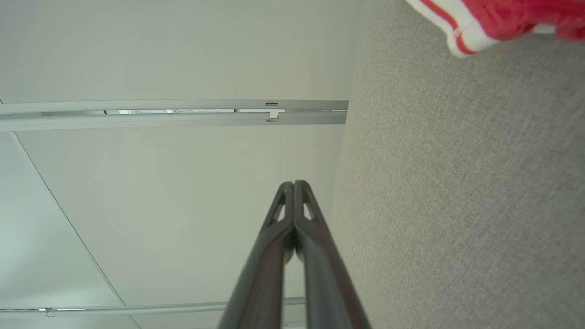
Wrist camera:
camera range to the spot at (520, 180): 12.5 cm
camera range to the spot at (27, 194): 70.5 cm
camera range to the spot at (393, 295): 25.2 cm
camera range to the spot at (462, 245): 16.2 cm
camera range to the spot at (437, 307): 18.7 cm
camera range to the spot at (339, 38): 60.3 cm
